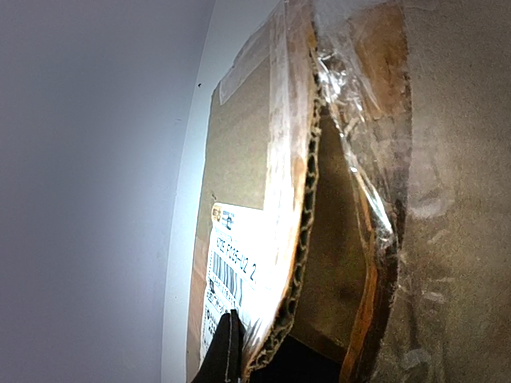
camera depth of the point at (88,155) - 35.8 cm
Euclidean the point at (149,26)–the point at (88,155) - 23.9 cm
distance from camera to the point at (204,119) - 35.5 cm
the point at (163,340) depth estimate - 40.8 cm
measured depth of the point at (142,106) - 39.9 cm
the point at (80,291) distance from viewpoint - 35.6 cm
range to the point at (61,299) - 33.7 cm
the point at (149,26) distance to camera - 38.8 cm
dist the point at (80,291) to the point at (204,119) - 33.1 cm
